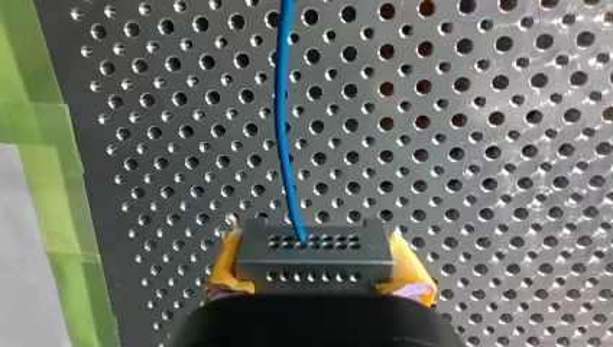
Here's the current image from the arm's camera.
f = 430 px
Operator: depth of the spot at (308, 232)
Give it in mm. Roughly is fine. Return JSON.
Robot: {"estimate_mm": 118}
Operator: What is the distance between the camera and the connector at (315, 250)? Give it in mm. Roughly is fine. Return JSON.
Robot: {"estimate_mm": 111}
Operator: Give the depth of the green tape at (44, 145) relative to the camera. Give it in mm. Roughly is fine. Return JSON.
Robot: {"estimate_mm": 279}
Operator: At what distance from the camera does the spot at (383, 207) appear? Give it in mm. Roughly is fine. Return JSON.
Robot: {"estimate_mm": 273}
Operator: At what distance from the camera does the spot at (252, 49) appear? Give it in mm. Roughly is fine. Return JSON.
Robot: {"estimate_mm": 242}
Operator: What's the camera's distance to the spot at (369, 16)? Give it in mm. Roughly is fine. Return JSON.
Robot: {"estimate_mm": 230}
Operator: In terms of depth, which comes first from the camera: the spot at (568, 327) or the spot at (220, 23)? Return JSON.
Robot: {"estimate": "spot at (220, 23)"}
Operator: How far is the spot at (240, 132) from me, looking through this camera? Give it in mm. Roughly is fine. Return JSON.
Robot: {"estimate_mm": 263}
